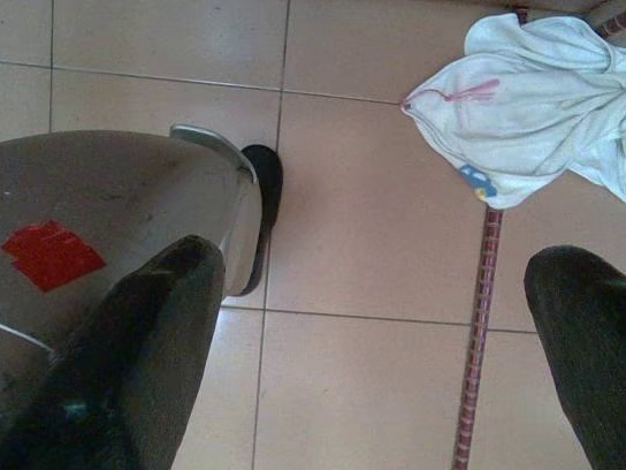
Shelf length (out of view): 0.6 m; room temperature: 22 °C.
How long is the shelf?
The shelf is 0.6 m long.

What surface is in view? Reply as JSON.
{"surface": "tiled floor"}

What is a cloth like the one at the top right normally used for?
It is normally used for wiping or drying things.

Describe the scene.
The camera looks down at a tiled floor, with two dark gripper fingers at the lower edges. A rounded grey-brown object with a red patch is on the left, and a crumpled pale cloth lies at the top right. A narrow reddish patterned strip runs along the floor on the right.

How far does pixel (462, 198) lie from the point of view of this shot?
About 64.4 cm from the camera.

